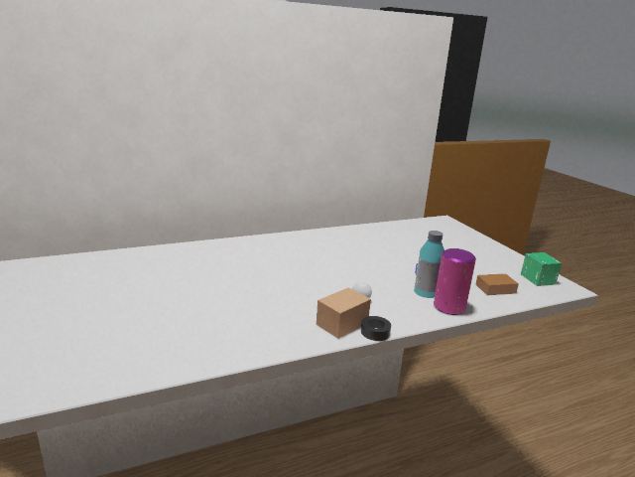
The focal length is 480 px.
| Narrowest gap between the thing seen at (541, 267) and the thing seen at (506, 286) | 7.1 cm |
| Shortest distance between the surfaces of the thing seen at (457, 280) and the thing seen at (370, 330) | 13.7 cm |
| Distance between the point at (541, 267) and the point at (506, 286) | 10.9 cm |
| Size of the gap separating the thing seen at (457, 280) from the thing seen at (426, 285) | 1.2 cm |
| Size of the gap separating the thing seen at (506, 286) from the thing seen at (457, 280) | 8.3 cm |
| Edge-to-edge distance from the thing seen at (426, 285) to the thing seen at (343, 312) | 17.2 cm |
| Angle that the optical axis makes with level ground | 22° |
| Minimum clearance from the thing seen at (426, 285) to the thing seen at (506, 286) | 10.4 cm |
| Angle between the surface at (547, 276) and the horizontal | 90° |
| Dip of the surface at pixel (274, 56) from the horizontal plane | 90° |
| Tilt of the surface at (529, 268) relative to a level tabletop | 90° |
